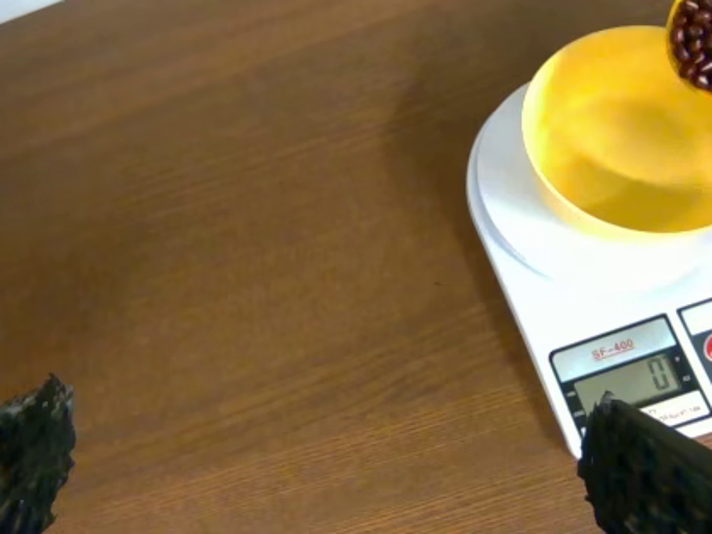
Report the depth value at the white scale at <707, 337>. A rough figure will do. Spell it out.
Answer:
Twelve inches
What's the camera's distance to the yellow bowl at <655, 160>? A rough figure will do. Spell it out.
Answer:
Twelve inches
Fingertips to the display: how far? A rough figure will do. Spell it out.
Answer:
Ten inches
